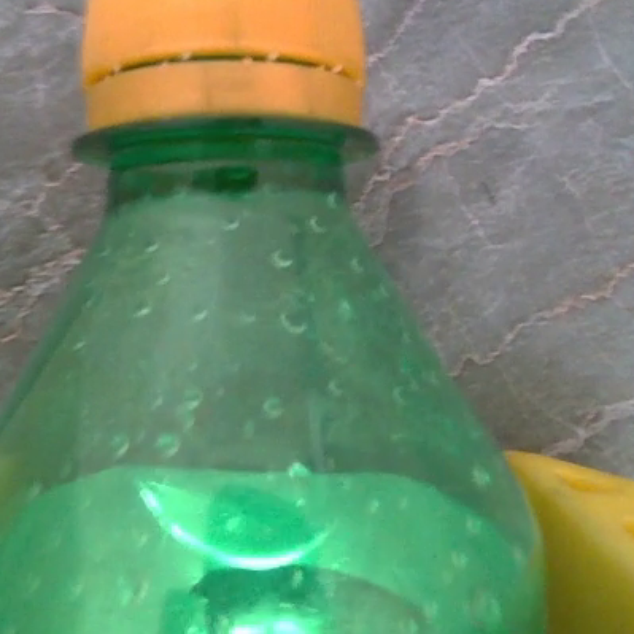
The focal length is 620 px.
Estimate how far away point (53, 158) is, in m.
0.097
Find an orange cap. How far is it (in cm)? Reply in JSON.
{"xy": [207, 23], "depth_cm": 6.7}
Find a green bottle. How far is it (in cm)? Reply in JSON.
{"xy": [234, 447], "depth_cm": 5.7}
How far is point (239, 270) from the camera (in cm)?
6.5
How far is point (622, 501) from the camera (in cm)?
7.3
